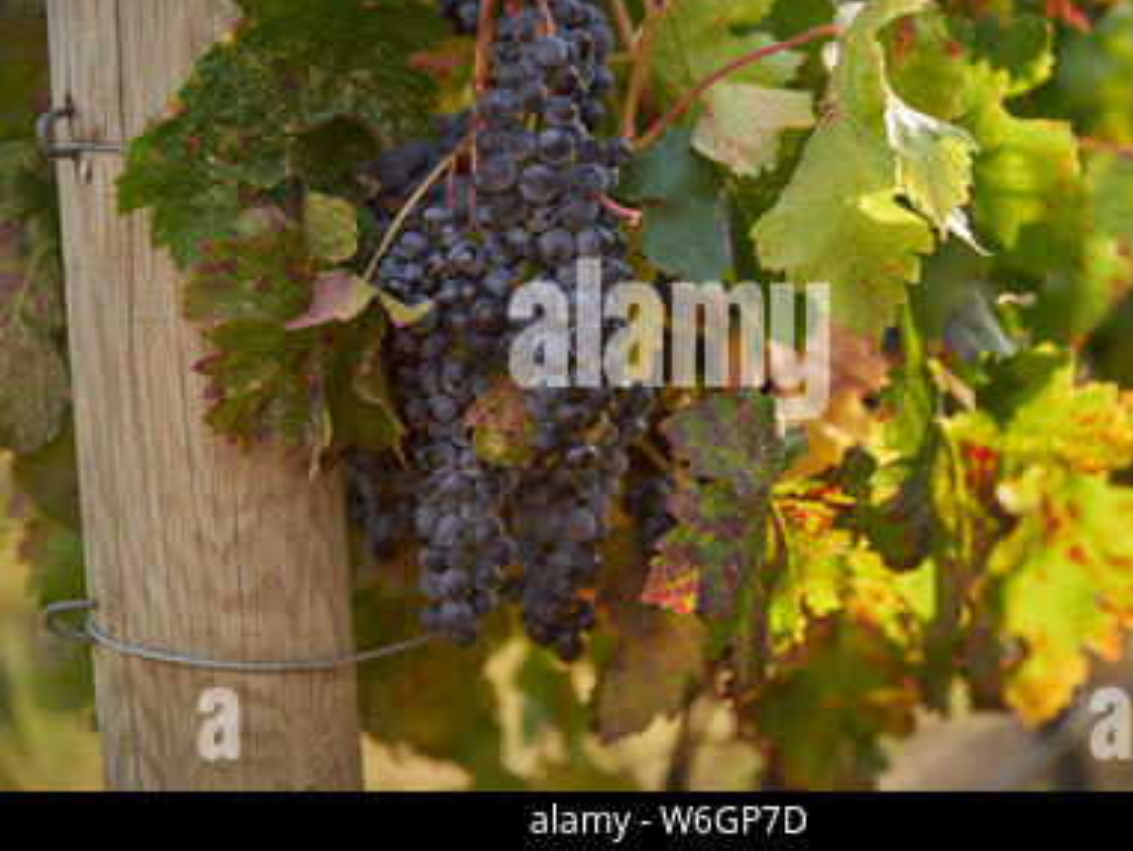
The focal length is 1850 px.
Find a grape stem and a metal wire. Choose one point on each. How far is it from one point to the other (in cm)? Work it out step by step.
Grape stem: at (724, 72), depth ≈ 62.4 cm
Metal wire: at (200, 659), depth ≈ 65.3 cm
Gap across the image ≈ 27.4 cm
Depth gap = 65.3 − 62.4 = 2.9 cm
Total distance = √(gap across the image² + depth gap²) = √(27.4² + 2.9²) = 27.6 cm
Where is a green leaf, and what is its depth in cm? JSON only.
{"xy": [869, 165], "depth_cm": 57.6}
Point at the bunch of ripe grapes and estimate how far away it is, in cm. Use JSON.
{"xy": [471, 322], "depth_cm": 59.5}
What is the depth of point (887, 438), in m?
0.672
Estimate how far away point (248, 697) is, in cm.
65.9
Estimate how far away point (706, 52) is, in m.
0.671
